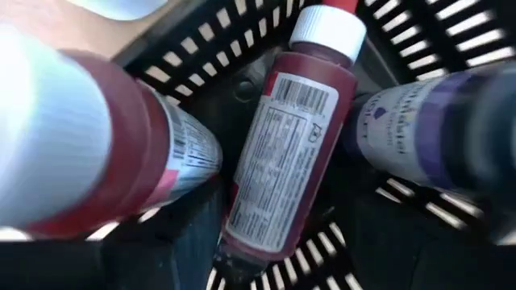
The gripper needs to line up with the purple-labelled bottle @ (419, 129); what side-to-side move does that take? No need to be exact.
4 cm to the right.
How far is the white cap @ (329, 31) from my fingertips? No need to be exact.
Approx. 6 cm.
